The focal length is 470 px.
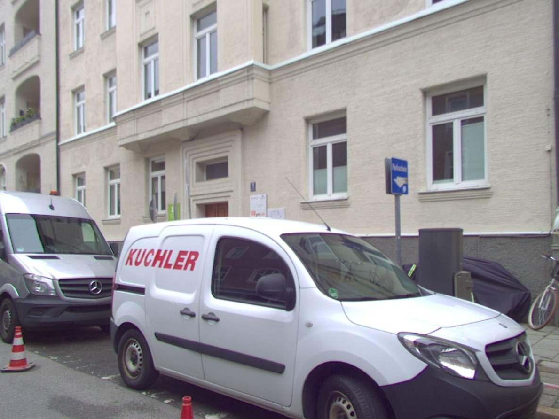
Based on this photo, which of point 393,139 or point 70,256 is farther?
point 393,139

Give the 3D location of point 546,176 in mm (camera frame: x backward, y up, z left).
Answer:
(-8121, 522, -4450)

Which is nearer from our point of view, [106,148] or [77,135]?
[106,148]

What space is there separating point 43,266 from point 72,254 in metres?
0.82

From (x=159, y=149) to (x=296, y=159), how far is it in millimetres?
5944

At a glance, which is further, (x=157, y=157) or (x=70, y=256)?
(x=157, y=157)

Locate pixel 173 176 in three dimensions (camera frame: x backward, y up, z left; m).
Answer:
(-15.05, 1.04, 3.44)

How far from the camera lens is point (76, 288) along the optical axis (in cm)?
712

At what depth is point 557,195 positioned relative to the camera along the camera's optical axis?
7.99 m

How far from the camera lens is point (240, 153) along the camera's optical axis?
510 inches

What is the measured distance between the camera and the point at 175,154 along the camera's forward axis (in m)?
15.0

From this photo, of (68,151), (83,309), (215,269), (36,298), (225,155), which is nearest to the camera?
(215,269)

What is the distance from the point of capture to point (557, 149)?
8047 mm

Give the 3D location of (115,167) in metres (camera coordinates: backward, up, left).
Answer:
(-17.83, 1.56, 6.30)

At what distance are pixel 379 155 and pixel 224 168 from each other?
21.3 feet

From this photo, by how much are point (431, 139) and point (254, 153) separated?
4.79 m

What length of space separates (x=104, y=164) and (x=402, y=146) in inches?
491

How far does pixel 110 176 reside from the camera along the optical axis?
60.0 ft

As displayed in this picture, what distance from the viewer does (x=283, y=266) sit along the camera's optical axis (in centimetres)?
360

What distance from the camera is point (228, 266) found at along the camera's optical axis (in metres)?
4.00

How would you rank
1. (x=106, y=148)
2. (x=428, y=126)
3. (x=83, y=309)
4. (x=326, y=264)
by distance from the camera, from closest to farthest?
1. (x=326, y=264)
2. (x=83, y=309)
3. (x=428, y=126)
4. (x=106, y=148)

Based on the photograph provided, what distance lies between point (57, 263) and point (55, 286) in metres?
0.53

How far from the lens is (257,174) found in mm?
12548
